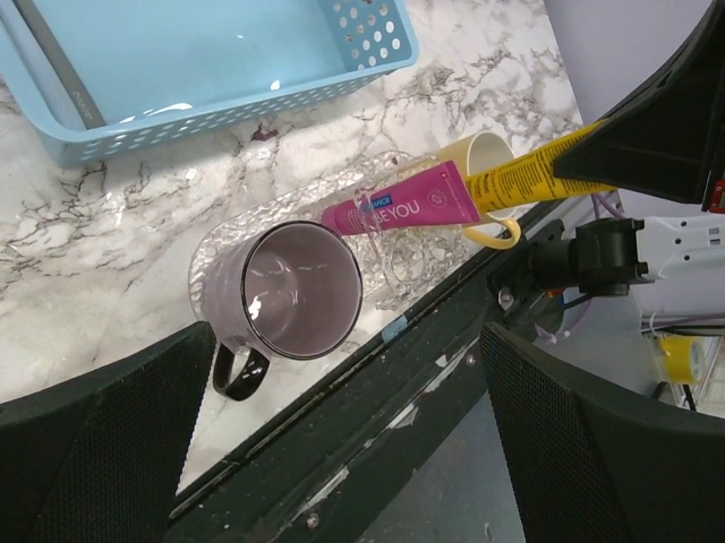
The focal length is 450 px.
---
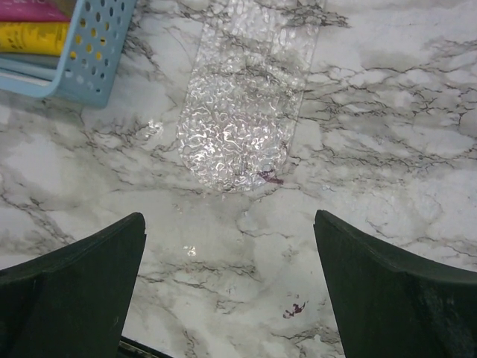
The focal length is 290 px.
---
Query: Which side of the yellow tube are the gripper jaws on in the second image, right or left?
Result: Right
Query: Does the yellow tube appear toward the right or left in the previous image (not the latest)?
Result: Right
